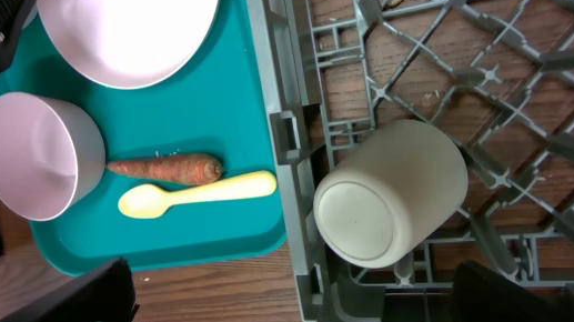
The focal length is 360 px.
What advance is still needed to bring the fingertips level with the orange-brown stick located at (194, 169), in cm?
Around 19.6 cm to go.
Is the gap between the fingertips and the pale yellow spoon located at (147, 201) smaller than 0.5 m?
yes
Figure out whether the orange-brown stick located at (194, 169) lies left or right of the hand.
Looks like left.
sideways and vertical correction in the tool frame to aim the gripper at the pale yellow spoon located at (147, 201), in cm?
To line the gripper up with the pale yellow spoon located at (147, 201) in its own frame, it should move 13.6 cm left and 11.6 cm down.
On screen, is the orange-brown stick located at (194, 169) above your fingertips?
Yes.
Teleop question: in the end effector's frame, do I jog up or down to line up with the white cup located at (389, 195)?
In the gripper's own frame, the vertical direction toward the white cup located at (389, 195) is down.
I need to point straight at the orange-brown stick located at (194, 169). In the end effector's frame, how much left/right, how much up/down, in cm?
It's 8.2 cm left and 7.3 cm down in the gripper's frame.
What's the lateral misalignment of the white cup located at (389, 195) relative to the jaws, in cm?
4.6 cm right.
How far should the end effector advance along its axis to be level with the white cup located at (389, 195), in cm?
Roughly 7.4 cm ahead of the tips.
